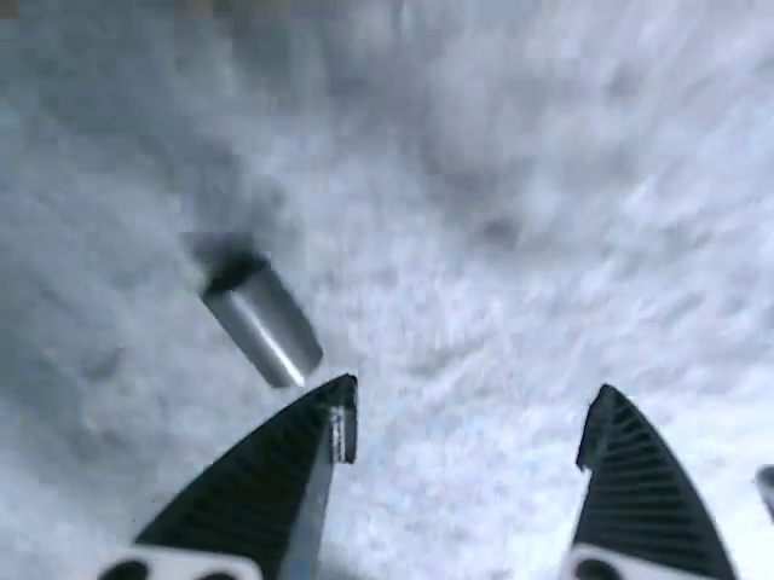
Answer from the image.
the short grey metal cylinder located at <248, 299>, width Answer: About 1.9 centimeters, judging by the image.
